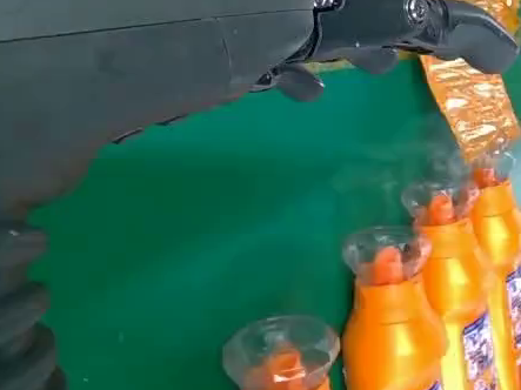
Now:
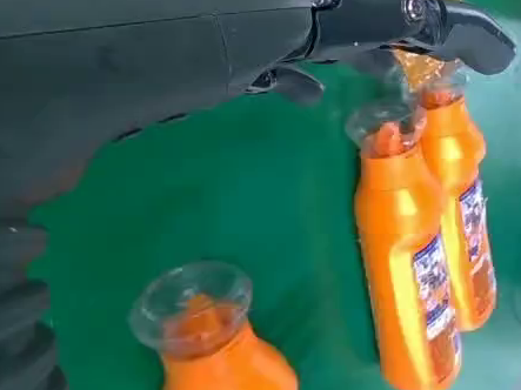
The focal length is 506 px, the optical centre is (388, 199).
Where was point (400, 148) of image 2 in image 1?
[453, 217]
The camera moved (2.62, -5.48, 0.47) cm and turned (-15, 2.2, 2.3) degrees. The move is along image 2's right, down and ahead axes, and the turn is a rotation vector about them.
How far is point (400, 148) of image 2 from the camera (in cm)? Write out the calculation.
Same point in image 1: (453, 217)
Lens distortion: small
Without the rotation = (453, 217) rotated by (15, -2.2, -2.3) degrees = (433, 80)
Disparity in y = 80 - 148 = -68 px
Pixels from centre = 80 - 199 = -119 px
Depth = (focal length * move down - pixels from centre * move ahead) / disparity = (506 * (-5.48) - (-119) * 0.47) / (-68) = (-2772.88 - (-55.93)) / (-68) = -2716.95 / (-68) = 40.0 cm
